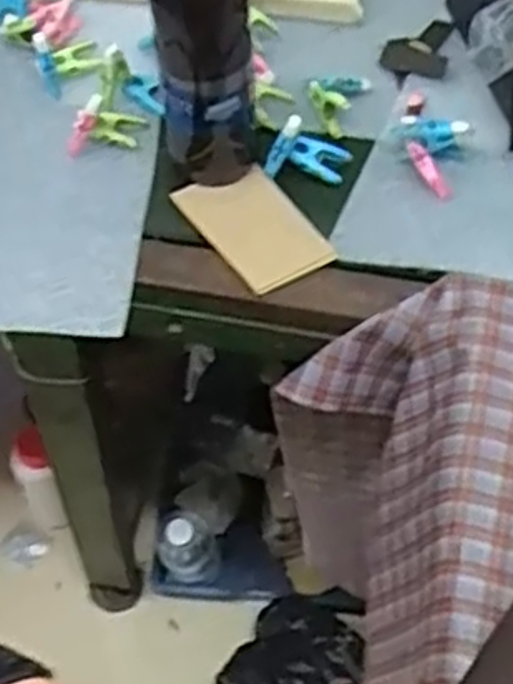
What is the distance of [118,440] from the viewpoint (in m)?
1.103

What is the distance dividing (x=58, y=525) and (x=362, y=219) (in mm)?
792

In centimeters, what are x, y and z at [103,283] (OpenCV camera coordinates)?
(-10.1, -3.9, 66.2)

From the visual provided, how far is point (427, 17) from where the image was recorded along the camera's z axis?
2.705 ft

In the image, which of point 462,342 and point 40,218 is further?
point 40,218

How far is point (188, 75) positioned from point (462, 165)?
8.52 inches

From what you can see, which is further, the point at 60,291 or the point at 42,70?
the point at 42,70

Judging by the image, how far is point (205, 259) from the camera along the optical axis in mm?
672

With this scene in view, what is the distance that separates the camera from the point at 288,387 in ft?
2.242

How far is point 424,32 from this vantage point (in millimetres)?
807

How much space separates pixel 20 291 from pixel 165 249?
0.333 feet

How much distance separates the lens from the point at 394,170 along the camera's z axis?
2.394ft

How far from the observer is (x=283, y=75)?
79.6 cm

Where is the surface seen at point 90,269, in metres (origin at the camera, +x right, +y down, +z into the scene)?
(-0.112, -0.049, 0.670)

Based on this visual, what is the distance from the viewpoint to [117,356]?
102.9cm

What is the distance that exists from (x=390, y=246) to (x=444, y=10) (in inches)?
10.10

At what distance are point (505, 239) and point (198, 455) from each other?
0.740 m

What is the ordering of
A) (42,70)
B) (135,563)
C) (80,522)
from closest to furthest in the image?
1. (42,70)
2. (80,522)
3. (135,563)

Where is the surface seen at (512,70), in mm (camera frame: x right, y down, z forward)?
(185, -197, 720)

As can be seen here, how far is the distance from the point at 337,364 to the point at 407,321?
2.13 inches

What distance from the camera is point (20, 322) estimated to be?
63.9cm

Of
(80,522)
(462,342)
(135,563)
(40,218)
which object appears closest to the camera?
(462,342)
